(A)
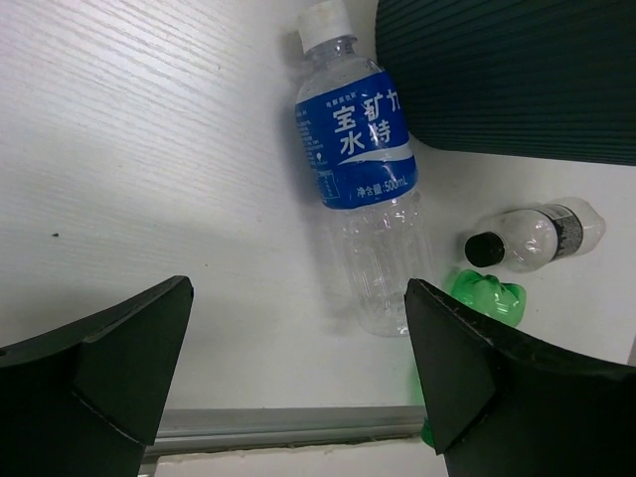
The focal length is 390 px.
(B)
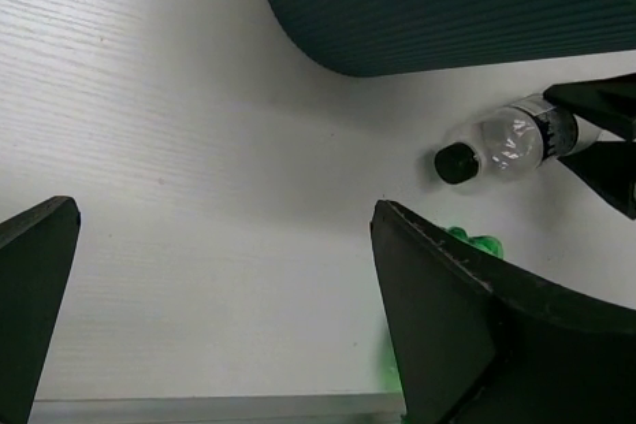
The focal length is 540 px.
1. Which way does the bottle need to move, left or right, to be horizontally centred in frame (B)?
left
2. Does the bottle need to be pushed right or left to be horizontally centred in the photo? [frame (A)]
left
